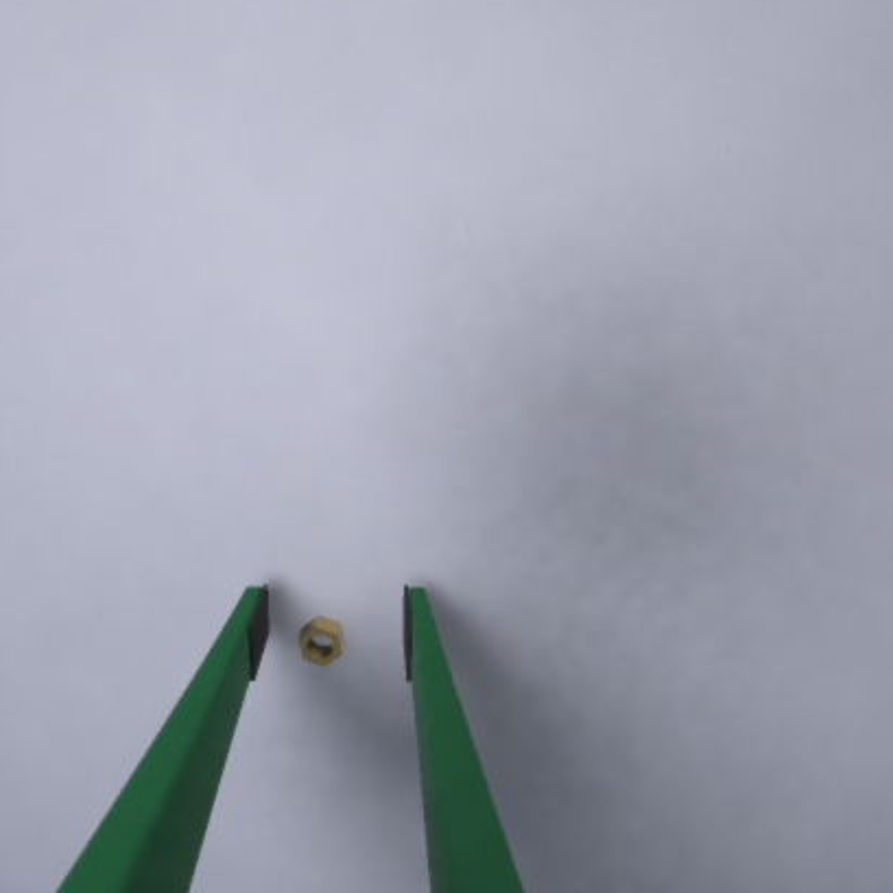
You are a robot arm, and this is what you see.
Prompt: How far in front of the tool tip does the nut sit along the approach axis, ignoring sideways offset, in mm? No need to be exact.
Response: around 7 mm

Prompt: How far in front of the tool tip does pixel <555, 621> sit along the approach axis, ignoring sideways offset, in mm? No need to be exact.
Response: around 6 mm

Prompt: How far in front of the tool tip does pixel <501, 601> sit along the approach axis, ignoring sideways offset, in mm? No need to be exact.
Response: around 6 mm

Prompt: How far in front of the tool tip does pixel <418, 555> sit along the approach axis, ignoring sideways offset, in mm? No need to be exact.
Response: around 8 mm

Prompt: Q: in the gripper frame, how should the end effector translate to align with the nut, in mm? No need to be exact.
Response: left: 7 mm, down: 18 mm

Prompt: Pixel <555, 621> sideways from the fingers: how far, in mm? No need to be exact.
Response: right: 69 mm

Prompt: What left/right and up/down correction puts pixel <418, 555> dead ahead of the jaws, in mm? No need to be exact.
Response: right: 25 mm, up: 14 mm

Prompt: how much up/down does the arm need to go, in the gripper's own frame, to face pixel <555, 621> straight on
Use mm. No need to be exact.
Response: down: 8 mm

